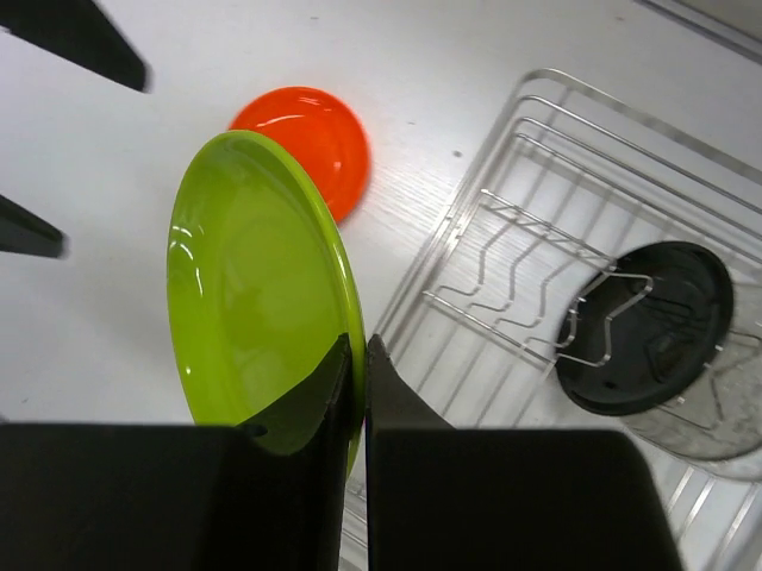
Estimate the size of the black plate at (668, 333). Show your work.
True size ≈ 14.4 cm
Opposite edges: (572, 399), (716, 256)
Size in the image = sqrt((716 - 572)^2 + (399 - 256)^2) = 203 px
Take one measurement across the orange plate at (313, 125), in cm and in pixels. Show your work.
True size ≈ 13.9 cm
Opposite edges: (263, 95), (365, 184)
Size in the image = sqrt((365 - 263)^2 + (184 - 95)^2) = 135 px
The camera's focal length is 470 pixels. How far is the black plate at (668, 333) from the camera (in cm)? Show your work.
Depth = focal length * true size / size in the image = 470 * 14.4 / 203 = 33.3 cm
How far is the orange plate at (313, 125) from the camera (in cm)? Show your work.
Depth = focal length * true size / size in the image = 470 * 13.9 / 135 = 48.4 cm
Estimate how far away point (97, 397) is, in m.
0.482
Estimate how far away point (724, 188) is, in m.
0.430
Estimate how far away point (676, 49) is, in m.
0.442
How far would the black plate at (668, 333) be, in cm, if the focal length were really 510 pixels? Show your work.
Depth = focal length * true size / size in the image = 510 * 14.4 / 203 = 36.2 cm
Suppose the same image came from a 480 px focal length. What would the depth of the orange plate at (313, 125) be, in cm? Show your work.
Depth = focal length * true size / size in the image = 480 * 13.9 / 135 = 49.4 cm
